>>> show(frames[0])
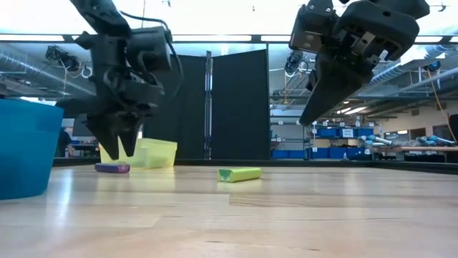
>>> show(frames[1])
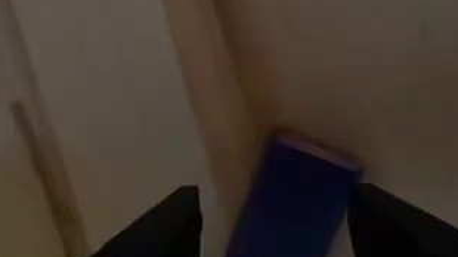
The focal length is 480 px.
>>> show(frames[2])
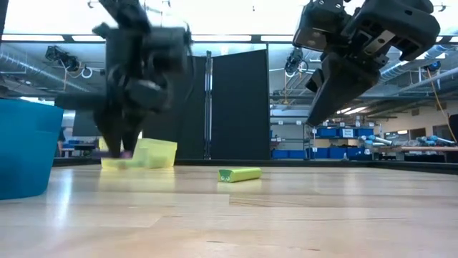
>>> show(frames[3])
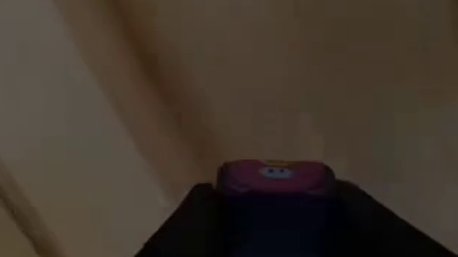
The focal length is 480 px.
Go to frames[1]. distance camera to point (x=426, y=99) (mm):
122
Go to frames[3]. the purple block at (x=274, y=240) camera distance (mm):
107
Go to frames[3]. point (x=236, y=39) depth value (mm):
122
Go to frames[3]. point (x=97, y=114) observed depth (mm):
136
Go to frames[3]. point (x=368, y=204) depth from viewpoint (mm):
92
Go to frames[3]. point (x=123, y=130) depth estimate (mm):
137
